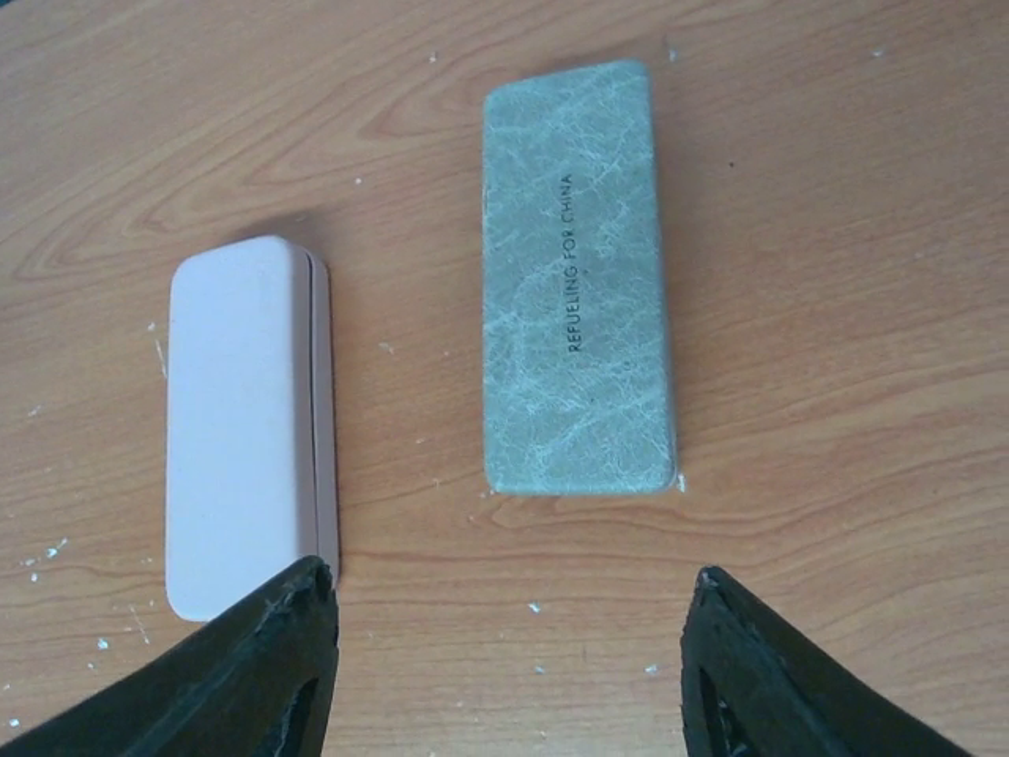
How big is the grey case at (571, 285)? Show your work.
Physical span ≈ 15.7 cm
Opposite edges: (561, 73), (582, 492)
Span in the image = sqrt((582 - 561)^2 + (492 - 73)^2) = 420 px
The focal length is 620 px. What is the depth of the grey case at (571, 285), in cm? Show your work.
Depth = focal length * physical span / span in the image = 620 * 15.7 / 420 = 23.2 cm
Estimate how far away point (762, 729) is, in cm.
6.6
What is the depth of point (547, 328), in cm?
22.1
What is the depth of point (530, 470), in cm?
21.5
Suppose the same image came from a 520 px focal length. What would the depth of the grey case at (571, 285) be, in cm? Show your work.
Depth = focal length * physical span / span in the image = 520 * 15.7 / 420 = 19.4 cm
